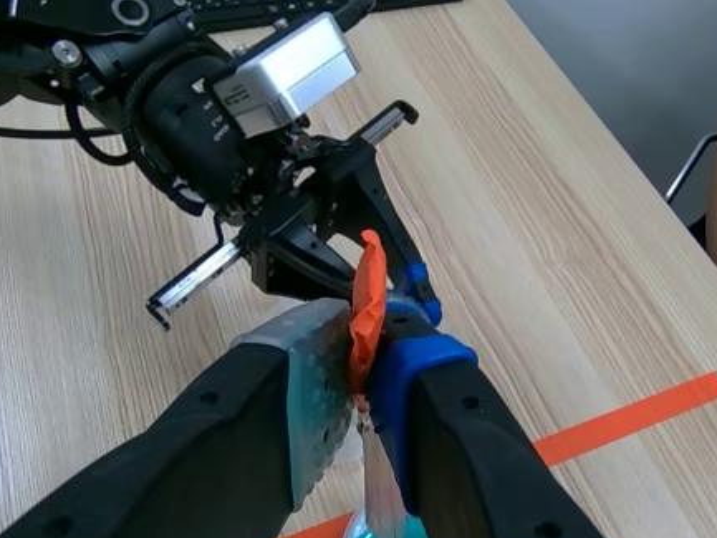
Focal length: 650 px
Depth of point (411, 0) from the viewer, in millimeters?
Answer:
719 millimeters
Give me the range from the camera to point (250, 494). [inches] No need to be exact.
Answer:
4 inches
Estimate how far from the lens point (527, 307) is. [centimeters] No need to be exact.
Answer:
50 centimeters
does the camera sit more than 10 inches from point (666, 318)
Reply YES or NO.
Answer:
YES
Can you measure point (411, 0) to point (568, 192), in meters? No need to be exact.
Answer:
0.30 meters
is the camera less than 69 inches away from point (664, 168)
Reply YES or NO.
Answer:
YES
